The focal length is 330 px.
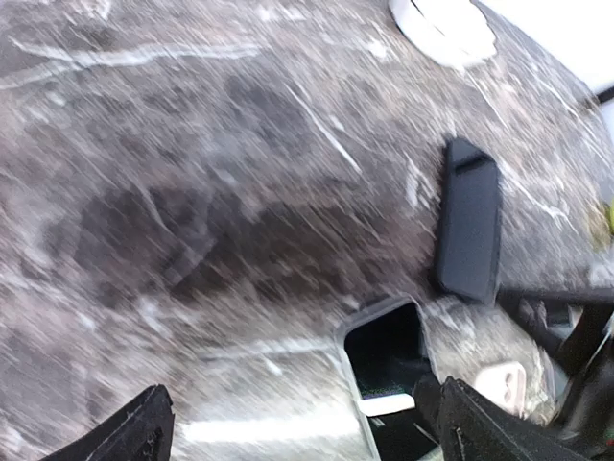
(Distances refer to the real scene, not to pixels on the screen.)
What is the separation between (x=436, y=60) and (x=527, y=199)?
0.624 ft

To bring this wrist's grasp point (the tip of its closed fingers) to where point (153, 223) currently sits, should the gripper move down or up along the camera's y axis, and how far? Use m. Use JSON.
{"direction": "up", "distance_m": 0.059}

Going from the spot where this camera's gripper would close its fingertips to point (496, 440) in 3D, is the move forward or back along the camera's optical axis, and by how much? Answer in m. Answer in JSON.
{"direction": "back", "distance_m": 0.036}

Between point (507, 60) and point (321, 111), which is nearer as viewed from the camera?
point (321, 111)

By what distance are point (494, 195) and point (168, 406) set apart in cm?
31.8

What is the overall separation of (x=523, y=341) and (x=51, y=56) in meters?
0.521

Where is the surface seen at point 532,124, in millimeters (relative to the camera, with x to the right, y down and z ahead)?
(328, -150, 364)

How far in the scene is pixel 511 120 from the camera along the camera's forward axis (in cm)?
34.4

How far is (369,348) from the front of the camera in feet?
0.744

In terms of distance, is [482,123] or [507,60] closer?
[482,123]

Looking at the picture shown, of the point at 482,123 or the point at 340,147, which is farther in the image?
the point at 482,123

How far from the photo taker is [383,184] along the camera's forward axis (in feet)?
0.841

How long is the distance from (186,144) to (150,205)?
1.93 inches

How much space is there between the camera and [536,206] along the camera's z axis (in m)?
0.328

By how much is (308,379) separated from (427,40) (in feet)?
1.097

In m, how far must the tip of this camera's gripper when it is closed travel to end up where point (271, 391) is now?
0.121

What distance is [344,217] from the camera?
240 millimetres

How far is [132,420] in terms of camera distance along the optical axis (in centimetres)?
6.9

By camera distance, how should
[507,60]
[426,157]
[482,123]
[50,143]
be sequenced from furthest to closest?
[507,60], [482,123], [426,157], [50,143]

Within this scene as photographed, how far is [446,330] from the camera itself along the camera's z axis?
0.251 metres

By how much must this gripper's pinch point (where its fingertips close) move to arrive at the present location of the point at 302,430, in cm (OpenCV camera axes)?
(0.0, 8.4, 10.8)

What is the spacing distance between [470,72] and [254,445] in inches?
17.31

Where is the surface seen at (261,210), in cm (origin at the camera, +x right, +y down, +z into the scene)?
(-2.5, -1.4, 22.1)

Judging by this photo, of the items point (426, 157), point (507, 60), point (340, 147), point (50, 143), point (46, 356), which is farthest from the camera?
point (507, 60)

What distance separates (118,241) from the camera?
18.8 centimetres

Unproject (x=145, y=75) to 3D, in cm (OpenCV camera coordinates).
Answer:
(-11.6, -11.8, 21.2)

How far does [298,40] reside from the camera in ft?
0.853
